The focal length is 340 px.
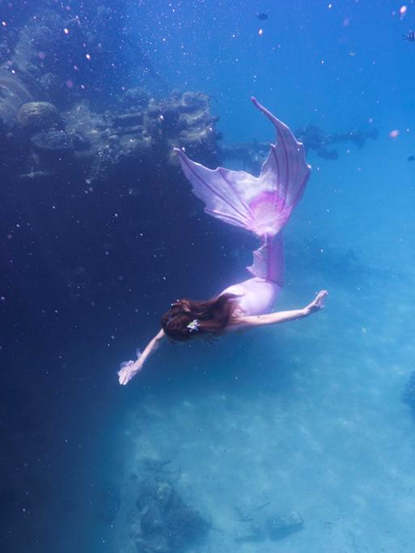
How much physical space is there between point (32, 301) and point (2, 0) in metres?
17.9

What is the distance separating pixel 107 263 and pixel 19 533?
23.3 ft

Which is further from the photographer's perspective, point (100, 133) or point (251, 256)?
point (251, 256)

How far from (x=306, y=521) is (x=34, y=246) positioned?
11221 mm

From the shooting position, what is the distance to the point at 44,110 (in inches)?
375

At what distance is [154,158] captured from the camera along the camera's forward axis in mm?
9930

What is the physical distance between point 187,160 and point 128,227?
21.2 feet

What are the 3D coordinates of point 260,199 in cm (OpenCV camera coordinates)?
(67, -97, 423)

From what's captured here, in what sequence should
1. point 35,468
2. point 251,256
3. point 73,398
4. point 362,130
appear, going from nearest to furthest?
point 35,468
point 73,398
point 251,256
point 362,130

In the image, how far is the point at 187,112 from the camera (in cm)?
1334

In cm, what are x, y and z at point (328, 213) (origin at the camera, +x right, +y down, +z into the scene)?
(1293, -668, 3600)

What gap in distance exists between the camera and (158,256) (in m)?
10.9

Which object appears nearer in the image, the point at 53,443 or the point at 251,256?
the point at 53,443

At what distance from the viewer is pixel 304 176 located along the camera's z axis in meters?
3.81

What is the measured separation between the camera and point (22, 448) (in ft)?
29.2

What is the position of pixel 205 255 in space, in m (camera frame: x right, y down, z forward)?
(-0.06, -0.74, 11.73)

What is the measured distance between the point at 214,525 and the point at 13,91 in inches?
597

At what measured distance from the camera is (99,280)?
33.8 feet

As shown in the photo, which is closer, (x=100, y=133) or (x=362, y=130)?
(x=100, y=133)

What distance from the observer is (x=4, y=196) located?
8969 mm

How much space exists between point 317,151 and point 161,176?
51.4ft

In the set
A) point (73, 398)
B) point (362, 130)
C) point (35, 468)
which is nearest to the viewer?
point (35, 468)

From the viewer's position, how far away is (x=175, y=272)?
11.4 metres
